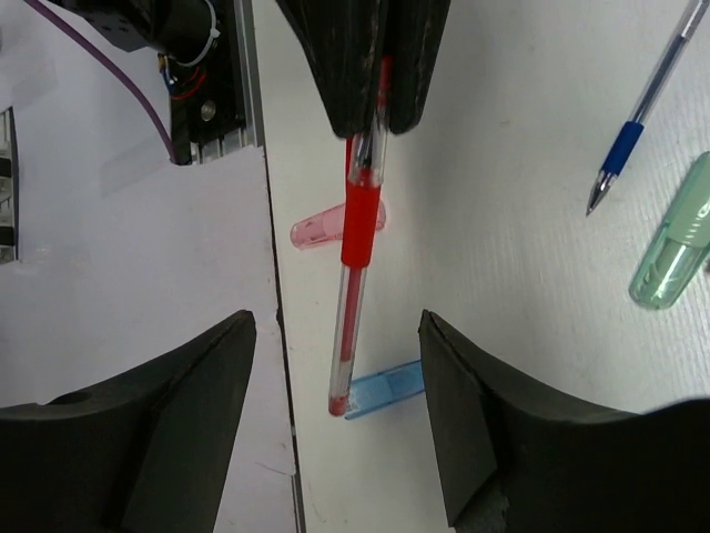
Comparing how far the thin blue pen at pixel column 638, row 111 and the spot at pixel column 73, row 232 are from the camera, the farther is the spot at pixel column 73, row 232.
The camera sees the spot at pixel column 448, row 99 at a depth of 0.301 metres.
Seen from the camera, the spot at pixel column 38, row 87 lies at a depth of 0.624 metres.
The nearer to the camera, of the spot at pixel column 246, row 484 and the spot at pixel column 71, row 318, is the spot at pixel column 246, row 484.
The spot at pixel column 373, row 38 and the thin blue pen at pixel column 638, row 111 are 0.213 metres apart.
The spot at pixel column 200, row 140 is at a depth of 0.424 metres.
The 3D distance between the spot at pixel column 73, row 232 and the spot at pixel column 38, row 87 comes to 0.244 metres.
